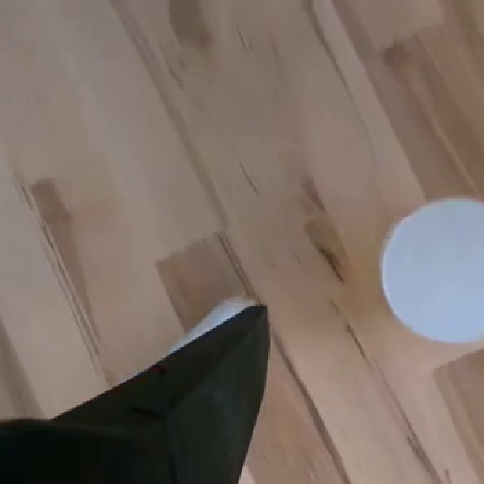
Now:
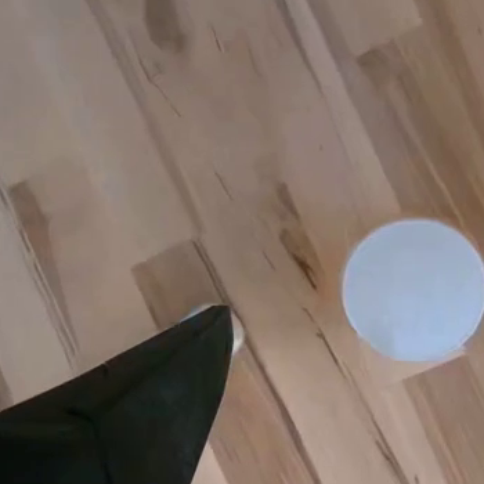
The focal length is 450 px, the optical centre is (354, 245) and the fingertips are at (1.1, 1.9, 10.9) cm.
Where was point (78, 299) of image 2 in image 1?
[100, 295]
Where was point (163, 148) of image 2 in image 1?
[188, 145]
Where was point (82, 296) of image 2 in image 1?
[105, 293]
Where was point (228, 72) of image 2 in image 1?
[254, 70]
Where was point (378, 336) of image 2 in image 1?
[418, 322]
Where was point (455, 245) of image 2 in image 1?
out of view
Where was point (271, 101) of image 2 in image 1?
[296, 98]
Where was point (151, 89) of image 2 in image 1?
[177, 88]
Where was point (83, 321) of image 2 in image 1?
[106, 318]
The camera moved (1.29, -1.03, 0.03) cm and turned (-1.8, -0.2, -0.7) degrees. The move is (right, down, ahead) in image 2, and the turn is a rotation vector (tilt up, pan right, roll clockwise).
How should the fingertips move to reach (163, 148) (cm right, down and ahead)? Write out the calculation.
Same point in image 1: (188, 145)
Lens distortion: small
With the camera's turn undone = (188, 145) rotated by (1.8, 0.2, 0.7) degrees = (190, 128)
Disparity in x = 190 - 163 = 27 px
Pixels from centre = 190 - 354 = -164 px
Depth = (focal length · move right - pixels from centre · move ahead) / disparity = (450 · 1.29 - (-164) · 0.03) / 27 = (580.5 - (-4.92)) / 27 = 585.42 / 27 = 21.7 cm
Right of the camera = (x - centre x) · depth / focal length = (163 - 354) · 21.7 / 450 = -9.2 cm
Down from the camera = (y - centre y) · depth / focal length = (148 - 245) · 21.7 / 450 = -4.7 cm
Offset = (right, down, depth) - fingertips = (-9.2, -4.7, 21.7) - (1.1, 1.9, 10.9) = (-10.3, -6.6, 10.8) cm
Between the fingers? no
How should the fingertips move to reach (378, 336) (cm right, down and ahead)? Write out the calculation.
Same point in image 1: (418, 322)
Lens distortion: small
With the camera's turn undone = (418, 322) rotated by (1.8, 0.2, 0.7) degrees = (418, 308)
Disparity in x = 418 - 378 = 40 px
Pixels from centre = 418 - 354 = 64 px
Depth = (focal length · move right - pixels from centre · move ahead) / disparity = (450 · 1.29 - 64 · 0.03) / 40 = (580.5 - 1.92) / 40 = 578.58 / 40 = 14.5 cm
Right of the camera = (x - centre x) · depth / focal length = (378 - 354) · 14.5 / 450 = 0.8 cm
Down from the camera = (y - centre y) · depth / focal length = (336 - 245) · 14.5 / 450 = 2.9 cm
Offset = (right, down, depth) - fingertips = (0.8, 2.9, 14.5) - (1.1, 1.9, 10.9) = (-0.3, 1.0, 3.6) cm
Between the fingers? no
